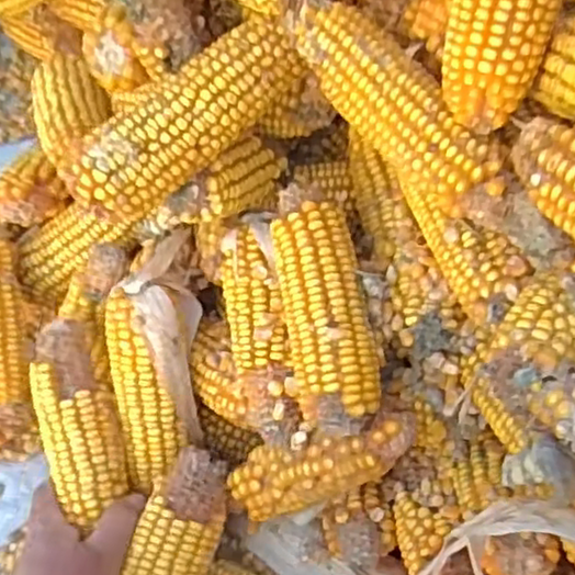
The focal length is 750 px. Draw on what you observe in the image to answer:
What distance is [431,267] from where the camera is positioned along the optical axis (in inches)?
17.08

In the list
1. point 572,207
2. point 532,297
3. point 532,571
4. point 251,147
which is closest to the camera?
point 572,207

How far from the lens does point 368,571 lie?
18.20 inches

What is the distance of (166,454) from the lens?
1.685 feet

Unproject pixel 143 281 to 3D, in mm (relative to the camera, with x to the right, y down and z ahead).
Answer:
(-93, -3, 510)

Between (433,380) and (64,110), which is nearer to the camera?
(433,380)

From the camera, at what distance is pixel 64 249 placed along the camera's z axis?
59.1 cm

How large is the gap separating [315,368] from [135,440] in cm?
15.6

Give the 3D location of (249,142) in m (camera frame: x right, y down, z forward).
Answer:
(-0.023, -0.093, 0.503)

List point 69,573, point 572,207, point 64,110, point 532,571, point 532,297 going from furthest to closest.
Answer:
1. point 64,110
2. point 69,573
3. point 532,571
4. point 532,297
5. point 572,207

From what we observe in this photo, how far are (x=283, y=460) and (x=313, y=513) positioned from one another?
0.051 meters

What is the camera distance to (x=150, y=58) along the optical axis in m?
0.471

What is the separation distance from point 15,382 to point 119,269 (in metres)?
0.111

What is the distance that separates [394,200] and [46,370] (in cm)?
25.4

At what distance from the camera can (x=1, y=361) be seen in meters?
0.557

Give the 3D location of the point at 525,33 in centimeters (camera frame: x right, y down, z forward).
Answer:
(10.4, -11.0, 32.5)

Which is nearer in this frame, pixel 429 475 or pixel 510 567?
pixel 510 567

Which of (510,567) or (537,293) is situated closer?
(537,293)

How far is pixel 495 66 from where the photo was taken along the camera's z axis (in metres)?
0.331

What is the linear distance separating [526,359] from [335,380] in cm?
12.0

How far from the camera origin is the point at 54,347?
52.6 centimetres

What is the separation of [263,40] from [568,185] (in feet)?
0.706

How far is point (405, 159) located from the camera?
14.63 inches
